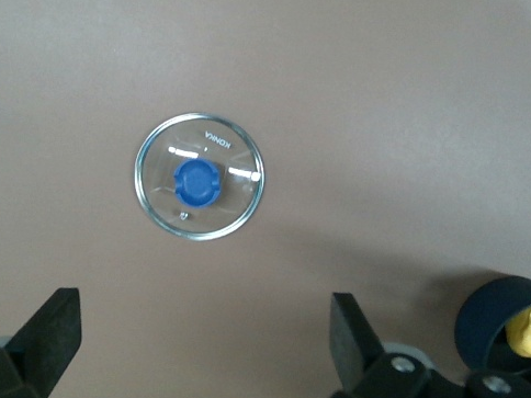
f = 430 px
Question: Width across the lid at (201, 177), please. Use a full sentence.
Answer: From the image, the width of the lid at (201, 177) is estimated at 173 millimetres.

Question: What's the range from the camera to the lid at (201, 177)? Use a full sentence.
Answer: The lid at (201, 177) appears at a camera distance of 521 millimetres.

